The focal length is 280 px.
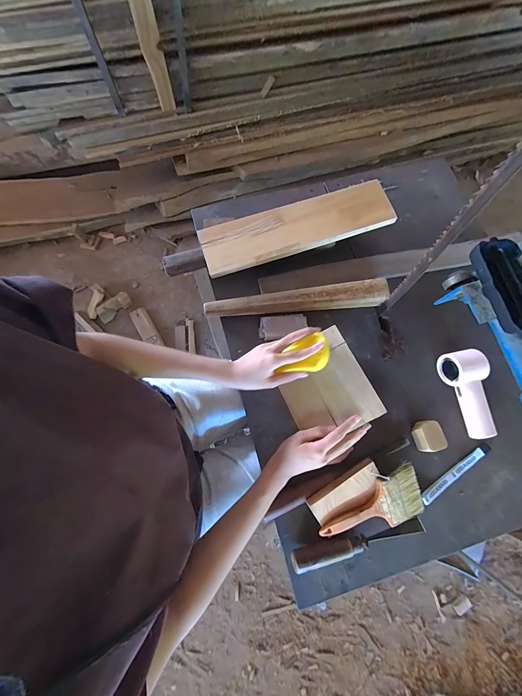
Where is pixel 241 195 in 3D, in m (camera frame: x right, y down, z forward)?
(-0.100, -0.766, 1.397)

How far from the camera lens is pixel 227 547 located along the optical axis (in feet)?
1.324

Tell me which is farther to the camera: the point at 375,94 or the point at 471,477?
the point at 375,94

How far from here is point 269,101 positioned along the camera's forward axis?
3.898 ft

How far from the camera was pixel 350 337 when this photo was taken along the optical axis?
0.567 m

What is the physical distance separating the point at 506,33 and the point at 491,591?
7.728 feet

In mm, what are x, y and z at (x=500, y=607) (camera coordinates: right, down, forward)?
(999, 1083, 1161)

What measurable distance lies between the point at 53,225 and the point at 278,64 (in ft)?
4.080

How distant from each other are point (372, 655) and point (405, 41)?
2.484m

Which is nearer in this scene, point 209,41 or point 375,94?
point 209,41

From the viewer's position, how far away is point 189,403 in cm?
52.7

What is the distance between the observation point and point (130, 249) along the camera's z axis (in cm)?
143.1

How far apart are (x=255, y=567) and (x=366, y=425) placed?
1.025 m

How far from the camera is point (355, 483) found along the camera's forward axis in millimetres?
477

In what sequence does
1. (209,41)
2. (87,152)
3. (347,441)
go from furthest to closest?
1. (87,152)
2. (209,41)
3. (347,441)

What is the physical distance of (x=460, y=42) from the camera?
1183mm

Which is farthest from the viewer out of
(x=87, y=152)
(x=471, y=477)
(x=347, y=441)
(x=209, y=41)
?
(x=87, y=152)

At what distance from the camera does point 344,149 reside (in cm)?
132.4

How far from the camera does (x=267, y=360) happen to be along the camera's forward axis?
0.451m

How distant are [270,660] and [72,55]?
2436 mm

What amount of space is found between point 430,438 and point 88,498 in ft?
1.714

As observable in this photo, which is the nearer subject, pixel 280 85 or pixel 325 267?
pixel 325 267

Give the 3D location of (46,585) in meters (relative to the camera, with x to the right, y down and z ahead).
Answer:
(-0.141, 0.156, 0.182)
